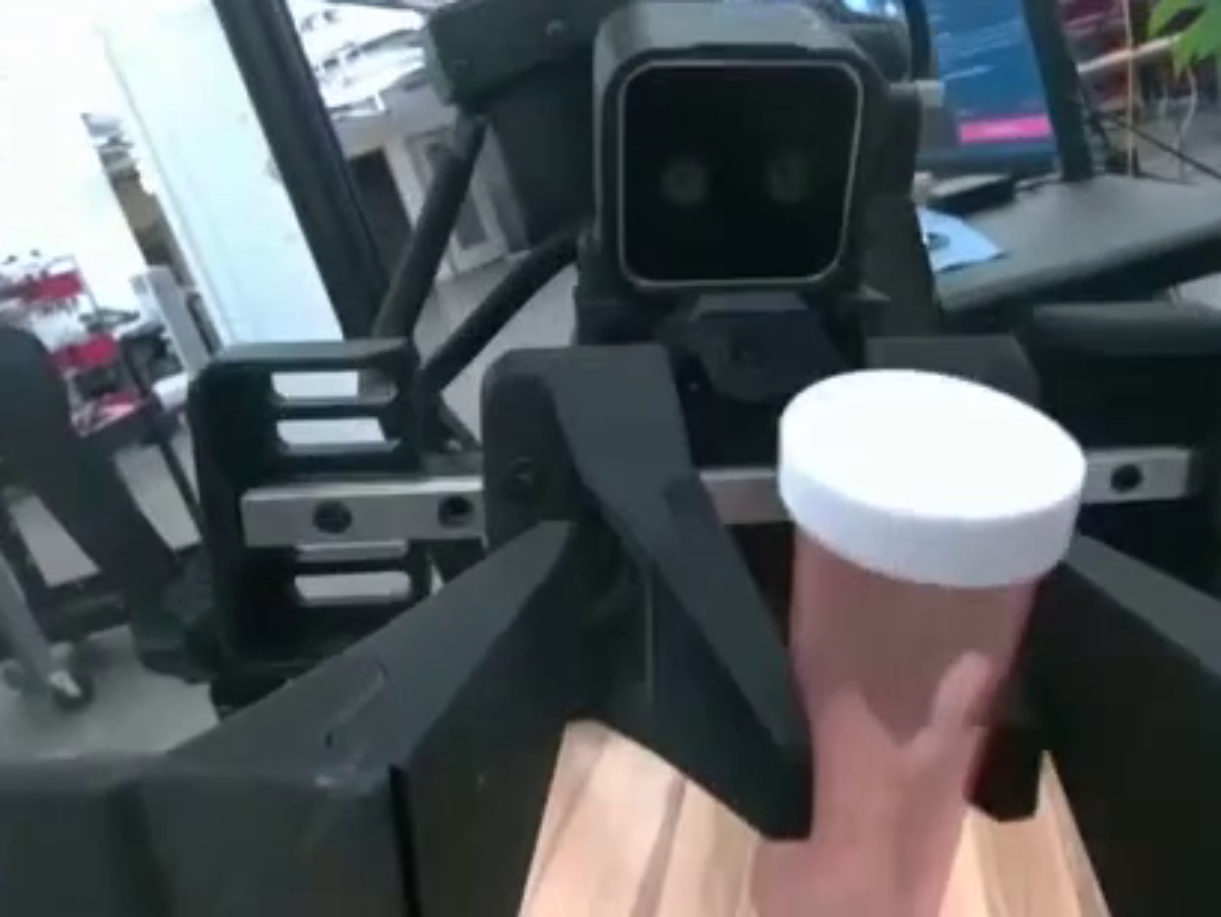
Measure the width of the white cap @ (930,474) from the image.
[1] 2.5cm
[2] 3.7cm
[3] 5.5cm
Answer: 1
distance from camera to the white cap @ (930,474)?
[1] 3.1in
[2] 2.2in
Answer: 1
